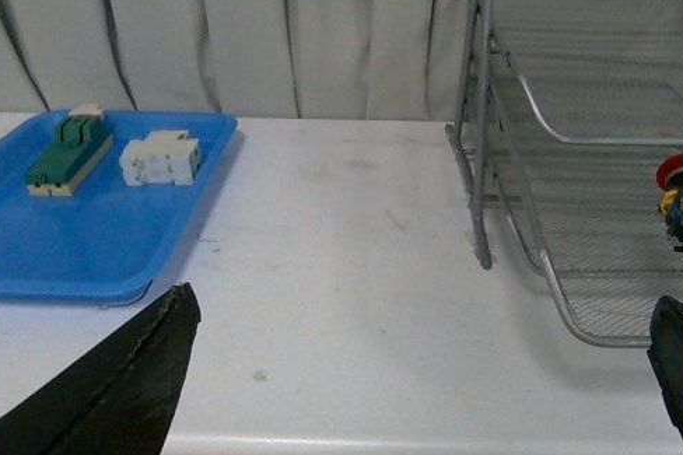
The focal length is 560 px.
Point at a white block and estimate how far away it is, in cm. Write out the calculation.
Location: (158, 158)
Endpoints: (121, 157), (202, 157)
Size in the image = 202 − 121 = 81 px
True size ≈ 8.3 cm
Depth = focal length × true size / size in the image = 560 × 8.3 / 81 = 57.4 cm
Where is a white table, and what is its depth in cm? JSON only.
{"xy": [339, 293], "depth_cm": 46.7}
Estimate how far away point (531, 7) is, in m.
0.65
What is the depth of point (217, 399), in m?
0.38
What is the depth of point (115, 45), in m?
0.70
